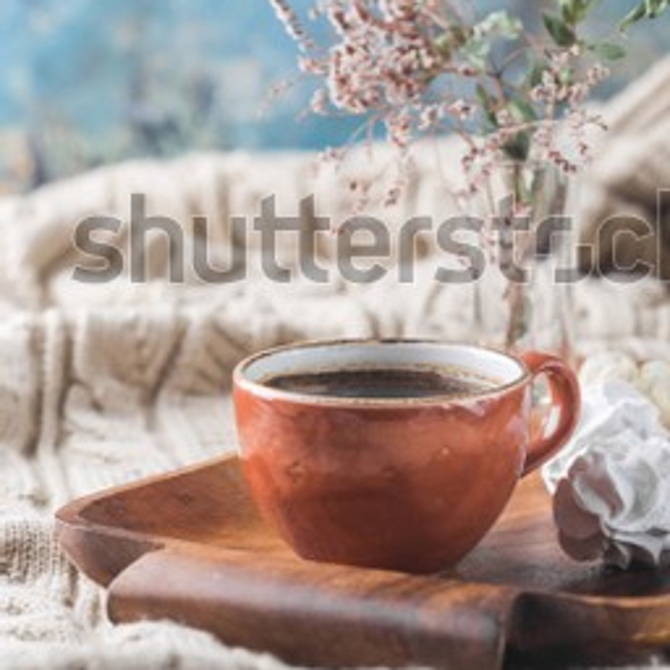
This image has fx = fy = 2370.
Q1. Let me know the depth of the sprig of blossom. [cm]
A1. 97.2 cm

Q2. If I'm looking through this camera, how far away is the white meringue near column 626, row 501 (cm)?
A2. 82.3 cm

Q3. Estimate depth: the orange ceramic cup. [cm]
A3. 80.0 cm

